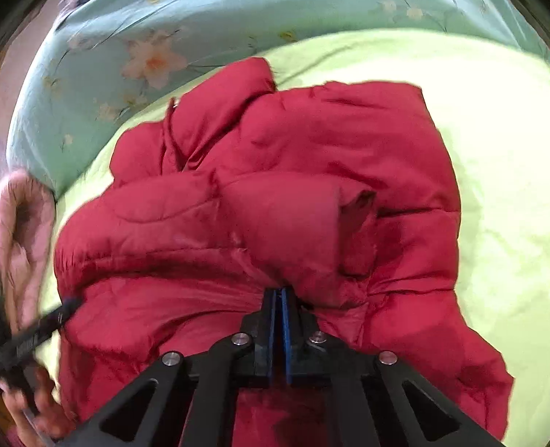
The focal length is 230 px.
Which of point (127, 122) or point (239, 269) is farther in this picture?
point (127, 122)

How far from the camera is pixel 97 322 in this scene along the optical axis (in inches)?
4.53

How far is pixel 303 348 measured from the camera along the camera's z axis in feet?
0.229

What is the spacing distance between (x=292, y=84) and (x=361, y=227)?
22.5cm

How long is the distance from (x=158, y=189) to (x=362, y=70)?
0.247m

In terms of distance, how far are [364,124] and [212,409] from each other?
140 millimetres

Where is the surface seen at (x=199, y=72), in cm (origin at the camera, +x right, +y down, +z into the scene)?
(-11.6, -23.3, 27.5)

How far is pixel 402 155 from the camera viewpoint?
0.326 ft

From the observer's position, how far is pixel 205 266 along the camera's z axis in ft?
0.400

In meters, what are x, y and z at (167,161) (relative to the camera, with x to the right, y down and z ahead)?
(-0.118, -0.069, 0.221)

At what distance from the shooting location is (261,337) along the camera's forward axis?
7.4cm

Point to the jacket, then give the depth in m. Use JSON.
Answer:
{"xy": [310, 150], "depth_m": 0.127}

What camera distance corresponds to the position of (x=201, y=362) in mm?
63

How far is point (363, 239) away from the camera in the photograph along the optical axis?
0.102 meters

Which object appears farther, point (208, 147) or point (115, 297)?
point (208, 147)

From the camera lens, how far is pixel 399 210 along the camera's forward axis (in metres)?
0.101

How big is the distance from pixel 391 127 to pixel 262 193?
8.0cm

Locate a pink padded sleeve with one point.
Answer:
(15, 220)

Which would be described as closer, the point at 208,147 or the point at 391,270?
the point at 391,270
